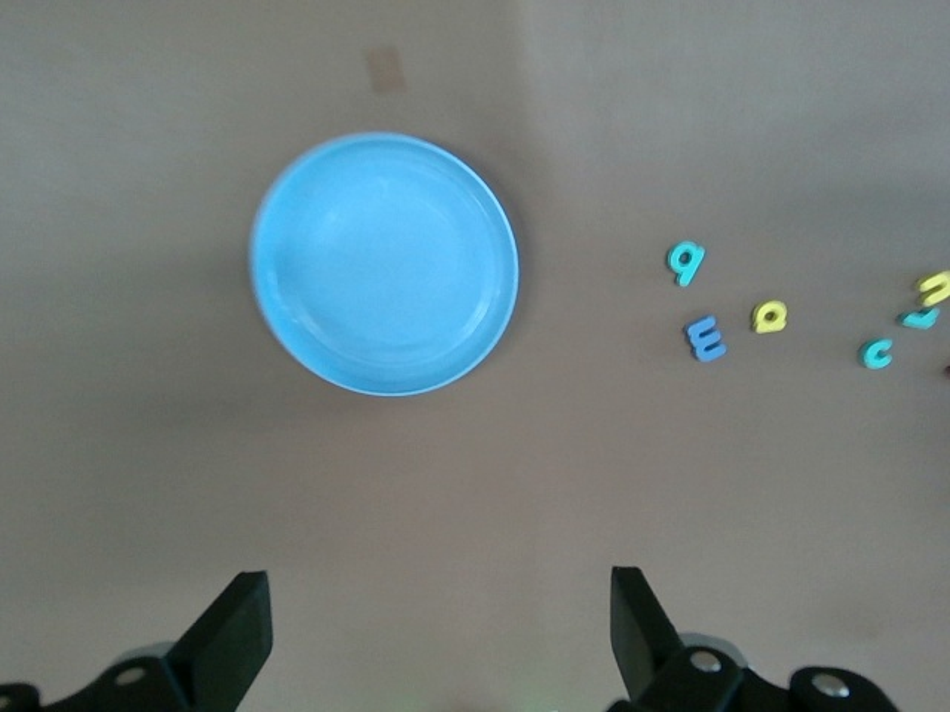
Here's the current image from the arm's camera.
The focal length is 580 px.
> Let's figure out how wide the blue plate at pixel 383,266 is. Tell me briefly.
Best guess: 0.197 m.
